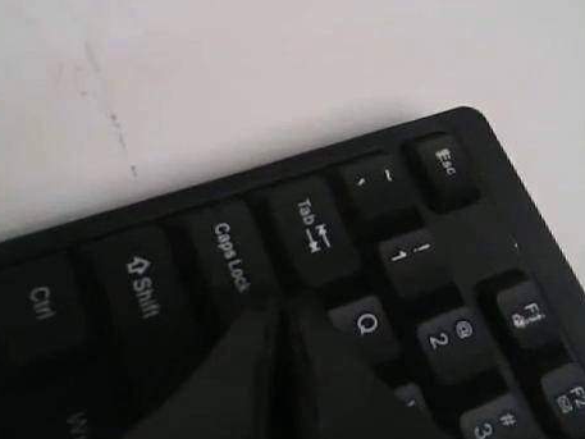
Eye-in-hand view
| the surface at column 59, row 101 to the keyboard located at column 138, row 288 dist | 2 inches. |
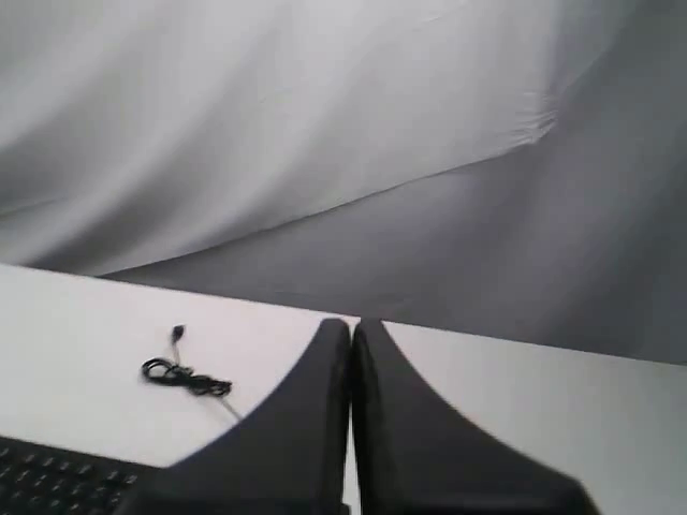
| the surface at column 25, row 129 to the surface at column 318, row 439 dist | 46 inches. |
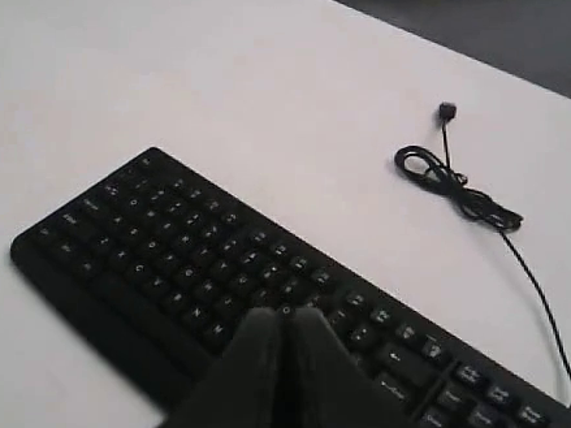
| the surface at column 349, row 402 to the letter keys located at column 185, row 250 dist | 15 inches. |
